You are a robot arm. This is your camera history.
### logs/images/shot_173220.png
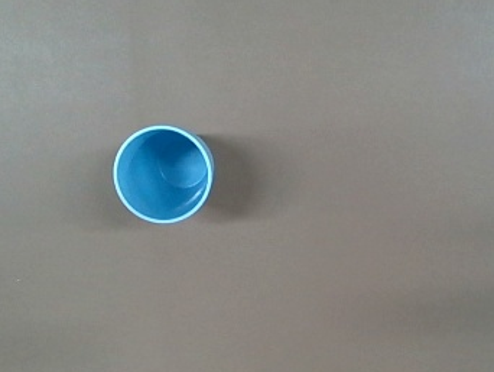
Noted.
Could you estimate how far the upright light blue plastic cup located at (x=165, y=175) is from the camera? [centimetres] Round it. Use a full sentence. The upright light blue plastic cup located at (x=165, y=175) is at a depth of 55 centimeters.
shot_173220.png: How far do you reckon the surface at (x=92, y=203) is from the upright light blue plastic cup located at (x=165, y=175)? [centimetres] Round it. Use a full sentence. In the real scene, the surface at (x=92, y=203) and the upright light blue plastic cup located at (x=165, y=175) are separated by 8 centimeters, point to point.
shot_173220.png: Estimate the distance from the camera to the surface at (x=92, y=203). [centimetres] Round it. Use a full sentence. The distance between the lens and the surface at (x=92, y=203) is 56 centimeters.
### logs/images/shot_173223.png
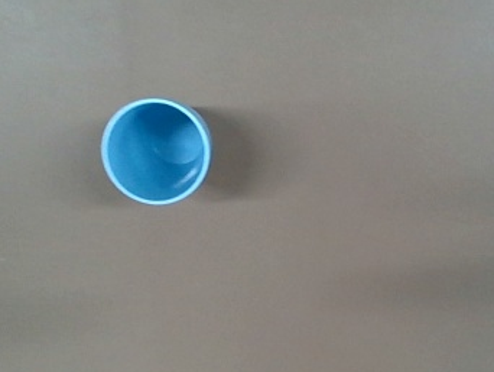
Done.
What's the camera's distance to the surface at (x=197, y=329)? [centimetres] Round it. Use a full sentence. The camera's distance to the surface at (x=197, y=329) comes out to 55 centimeters.
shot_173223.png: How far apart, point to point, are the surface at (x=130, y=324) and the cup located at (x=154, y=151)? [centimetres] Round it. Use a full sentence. The direct distance between the surface at (x=130, y=324) and the cup located at (x=154, y=151) works out to 18 centimeters.
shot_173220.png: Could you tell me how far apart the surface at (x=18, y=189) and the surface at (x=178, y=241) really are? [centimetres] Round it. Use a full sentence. The 3D distance between the surface at (x=18, y=189) and the surface at (x=178, y=241) comes to 17 centimeters.
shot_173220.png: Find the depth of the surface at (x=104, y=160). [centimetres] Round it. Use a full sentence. The camera sees the surface at (x=104, y=160) at a depth of 56 centimeters.
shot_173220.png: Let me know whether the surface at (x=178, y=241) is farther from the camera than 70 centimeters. No
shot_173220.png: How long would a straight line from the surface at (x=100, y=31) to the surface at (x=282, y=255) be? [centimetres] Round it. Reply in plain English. Straight-line distance, the surface at (x=100, y=31) to the surface at (x=282, y=255): 27 centimeters.
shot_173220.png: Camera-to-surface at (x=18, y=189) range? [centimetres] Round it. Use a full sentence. From where the picture was taken, the surface at (x=18, y=189) is about 56 centimeters away.
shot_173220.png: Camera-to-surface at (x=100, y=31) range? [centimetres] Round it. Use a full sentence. The surface at (x=100, y=31) appears at a camera distance of 54 centimeters.
